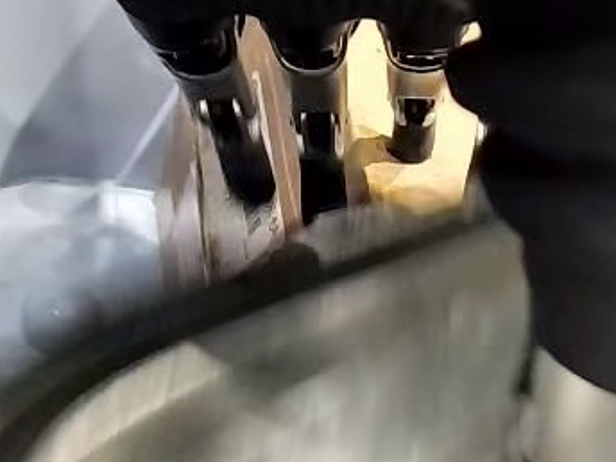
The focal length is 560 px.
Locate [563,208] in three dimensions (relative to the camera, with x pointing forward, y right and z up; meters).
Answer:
(0.060, 0.028, 0.002)

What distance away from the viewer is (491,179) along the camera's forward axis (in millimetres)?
66

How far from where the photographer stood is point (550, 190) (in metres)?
0.060

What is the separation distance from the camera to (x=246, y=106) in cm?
14.2

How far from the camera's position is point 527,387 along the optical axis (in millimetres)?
121

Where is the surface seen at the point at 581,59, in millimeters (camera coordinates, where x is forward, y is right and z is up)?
(51, 25, 16)

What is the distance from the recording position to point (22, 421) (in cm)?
11.6

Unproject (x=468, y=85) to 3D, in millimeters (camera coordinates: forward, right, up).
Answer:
(63, 18, 16)

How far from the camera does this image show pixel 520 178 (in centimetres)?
6.2

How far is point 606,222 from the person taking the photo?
2.25 inches

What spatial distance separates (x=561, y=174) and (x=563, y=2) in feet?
0.056

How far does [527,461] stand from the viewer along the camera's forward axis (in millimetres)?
111

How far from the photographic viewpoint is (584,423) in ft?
0.271
